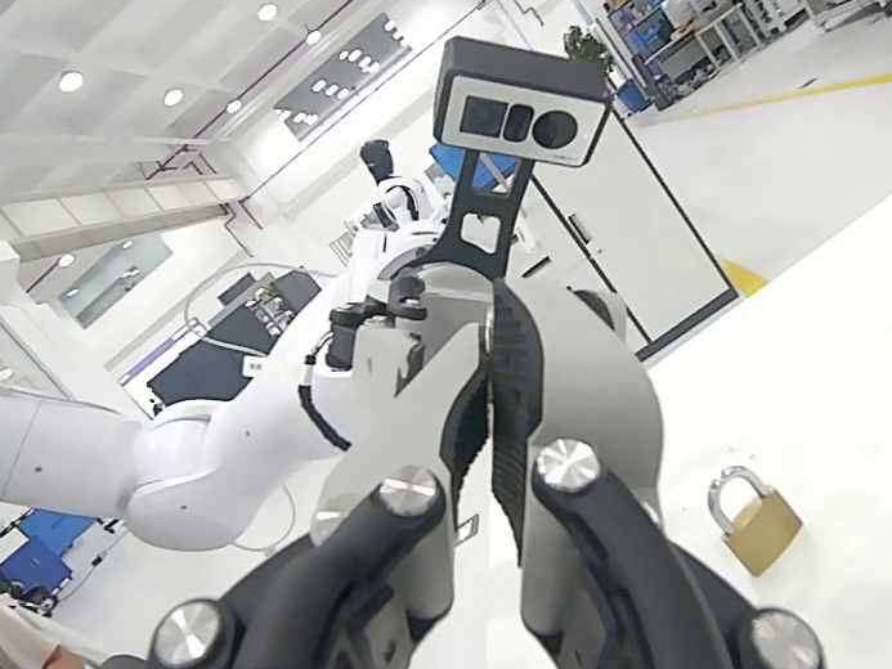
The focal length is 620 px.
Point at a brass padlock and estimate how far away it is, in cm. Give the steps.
Position in the image: (753, 519)
Endpoints: (723, 540), (774, 489)
Size in the image = √((774 - 723)² + (540 - 489)²) = 72 px
Real size ≈ 4.3 cm
Distance from the camera = focal length · real size / size in the image = 620 · 4.3 / 72 = 37.0 cm
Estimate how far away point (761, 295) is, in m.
0.644
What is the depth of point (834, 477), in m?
0.379
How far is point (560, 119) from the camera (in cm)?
23.9
